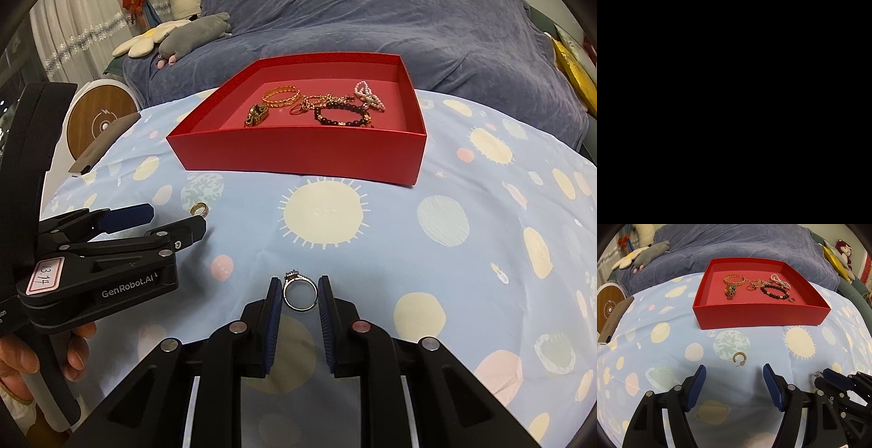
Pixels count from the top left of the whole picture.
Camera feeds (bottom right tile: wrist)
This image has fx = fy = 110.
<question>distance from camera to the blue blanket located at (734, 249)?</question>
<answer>Maybe 0.533m.</answer>
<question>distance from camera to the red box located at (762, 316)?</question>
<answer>Maybe 0.152m.</answer>
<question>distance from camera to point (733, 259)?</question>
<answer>Maybe 0.257m.</answer>
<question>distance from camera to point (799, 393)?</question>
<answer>Maybe 0.064m.</answer>
